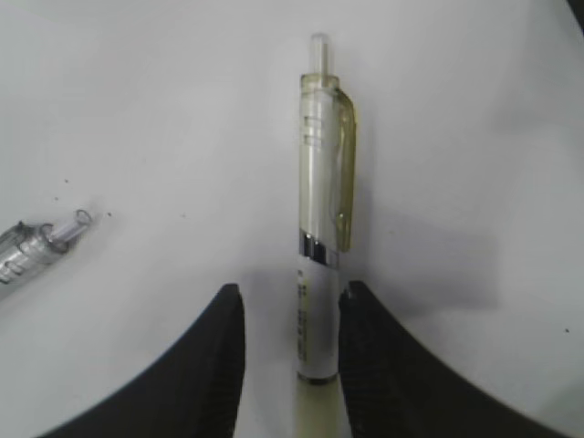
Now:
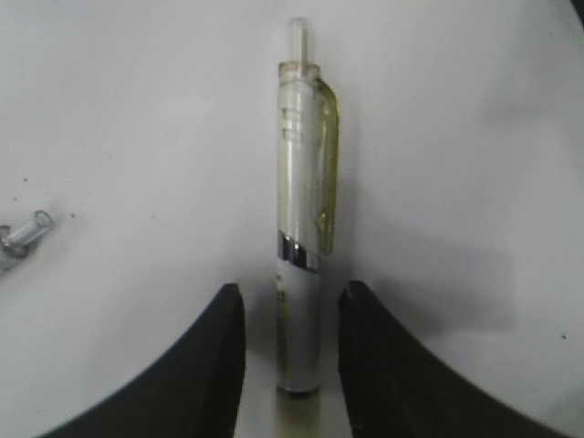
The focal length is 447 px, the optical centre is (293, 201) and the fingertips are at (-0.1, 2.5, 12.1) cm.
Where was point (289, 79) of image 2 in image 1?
[311, 90]
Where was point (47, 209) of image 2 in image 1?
[87, 208]
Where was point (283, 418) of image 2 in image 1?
[302, 404]
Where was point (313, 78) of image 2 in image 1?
[333, 88]
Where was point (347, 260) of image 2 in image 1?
[363, 258]
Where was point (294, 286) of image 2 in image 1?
[314, 280]
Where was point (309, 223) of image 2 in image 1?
[328, 222]
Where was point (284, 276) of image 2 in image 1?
[305, 272]
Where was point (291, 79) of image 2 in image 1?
[312, 90]
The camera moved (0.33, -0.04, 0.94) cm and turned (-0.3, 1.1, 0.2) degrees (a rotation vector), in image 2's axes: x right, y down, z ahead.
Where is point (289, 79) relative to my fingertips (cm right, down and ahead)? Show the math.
Same point in image 1: (311, 90)
Lens distortion: small
Corrected for the turn = (311, 90) rotated by (0.3, -1.1, -0.2) degrees = (302, 88)
Disparity in x = 302 − 289 = 13 px
Pixels from centre = 302 − 293 = 9 px
Depth = (focal length × move right − pixels from centre × move ahead) ÷ disparity = (447 × 0.33 − 9 × 0.94) ÷ 13 = (147.51 − 8.46) ÷ 13 = 139.05 ÷ 13 = 10.7 cm
Right of the camera = (x − centre x) × depth ÷ focal length = (289 − 293) × 10.7 ÷ 447 = -0.1 cm
Down from the camera = (y − centre y) × depth ÷ focal length = (79 − 201) × 10.7 ÷ 447 = -2.9 cm
Offset = (right, down, depth) − fingertips = (-0.1, -2.9, 10.7) − (-0.1, 2.5, 12.1) = (0.0, -5.4, -1.4) cm
If I closed now, would that point be between the fingertips? no
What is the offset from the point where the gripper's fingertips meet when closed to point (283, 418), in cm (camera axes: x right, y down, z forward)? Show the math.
Same point in image 1: (302, 404)
Lens distortion: small
Corrected for the turn = (302, 404) rotated by (0.3, -1.1, -0.2) degrees = (294, 401)
Disparity in y = 401 − 418 = -17 px
Pixels from centre = 401 − 201 = 200 px
Depth = (focal length × move down − pixels from centre × move ahead) ÷ disparity = (447 × (-0.04) − 200 × 0.94) ÷ (-17) = (-17.88 − 188) ÷ (-17) = -205.88 ÷ (-17) = 12.1 cm
Right of the camera = (x − centre x) × depth ÷ focal length = (283 − 293) × 12.1 ÷ 447 = -0.3 cm
Down from the camera = (y − centre y) × depth ÷ focal length = (418 − 201) × 12.1 ÷ 447 = 5.9 cm
Offset = (right, down, depth) − fingertips = (-0.3, 5.9, 12.1) − (-0.1, 2.5, 12.1) = (-0.2, 3.4, 0.0) cm
If I closed now, would that point be between the fingertips? no
